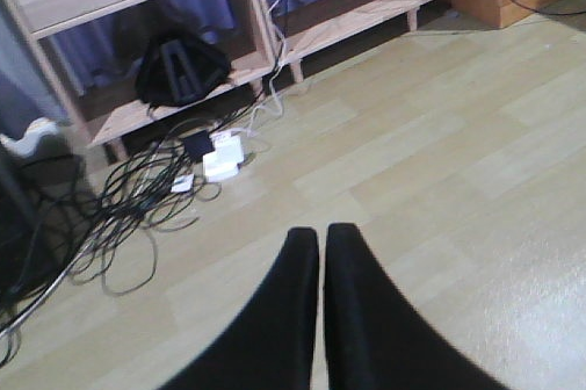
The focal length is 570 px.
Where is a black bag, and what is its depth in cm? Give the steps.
Position in the image: (181, 67)
Opposite edges: (144, 56), (213, 90)
Apparent size = √((213 - 144)² + (90 - 56)²) = 77 px
Actual size ≈ 23.1 cm
Depth = focal length · actual size / apparent size = 570 · 23.1 / 77 = 171.0 cm
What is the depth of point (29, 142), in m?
1.924
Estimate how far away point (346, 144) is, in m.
1.605
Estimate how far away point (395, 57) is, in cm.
191.6
